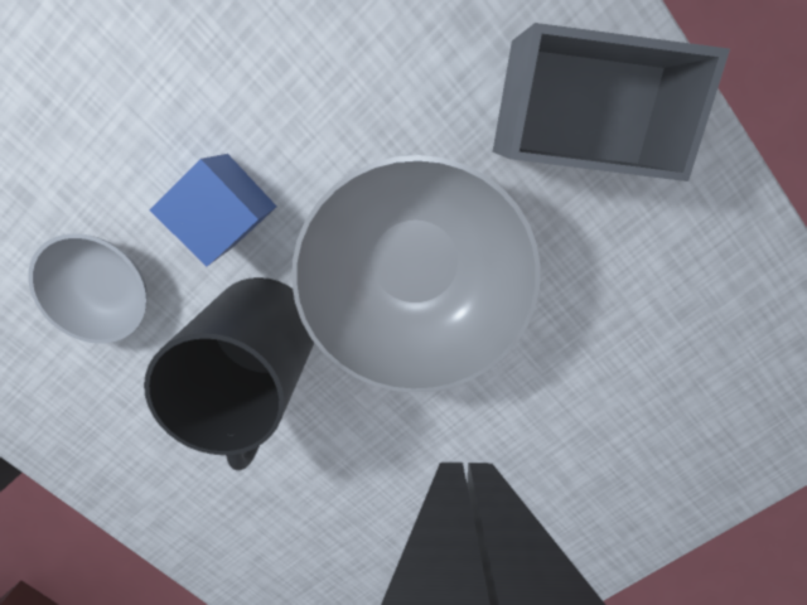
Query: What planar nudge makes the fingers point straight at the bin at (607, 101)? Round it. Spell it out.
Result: right twelve centimetres, up seven centimetres
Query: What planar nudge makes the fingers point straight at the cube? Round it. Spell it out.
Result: left thirteen centimetres, up one centimetre
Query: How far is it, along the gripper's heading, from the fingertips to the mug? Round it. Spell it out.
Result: twenty-five centimetres
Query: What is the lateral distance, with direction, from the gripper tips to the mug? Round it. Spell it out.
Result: left fifteen centimetres
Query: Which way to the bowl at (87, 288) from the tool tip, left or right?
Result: left
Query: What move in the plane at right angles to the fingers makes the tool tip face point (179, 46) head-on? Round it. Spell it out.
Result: left sixteen centimetres, up ten centimetres
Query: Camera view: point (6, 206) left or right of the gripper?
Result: left
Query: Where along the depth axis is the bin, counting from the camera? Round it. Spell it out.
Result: thirty-two centimetres
